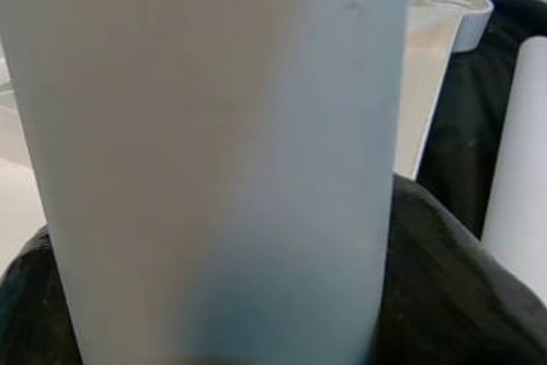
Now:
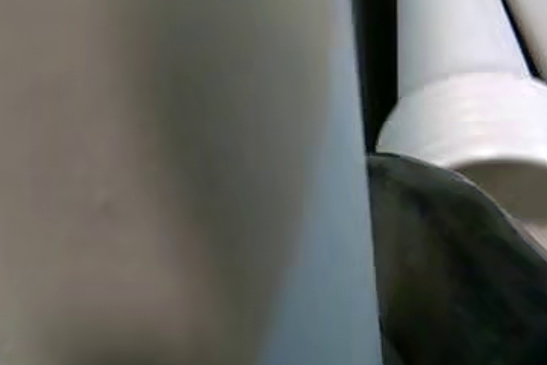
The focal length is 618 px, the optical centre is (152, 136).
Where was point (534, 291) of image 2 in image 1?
on the gripper
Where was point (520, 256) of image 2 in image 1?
on the gripper
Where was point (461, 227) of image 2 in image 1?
on the gripper
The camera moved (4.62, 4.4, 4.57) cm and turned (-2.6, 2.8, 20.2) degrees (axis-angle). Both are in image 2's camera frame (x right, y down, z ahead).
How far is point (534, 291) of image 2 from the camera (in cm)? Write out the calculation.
Same point in image 1: it moves with the camera, so can't triangulate
Depth ~ 5.9 cm
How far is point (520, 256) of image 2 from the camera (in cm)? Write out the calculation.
Same point in image 1: it moves with the camera, so can't triangulate
Depth ~ 6.2 cm
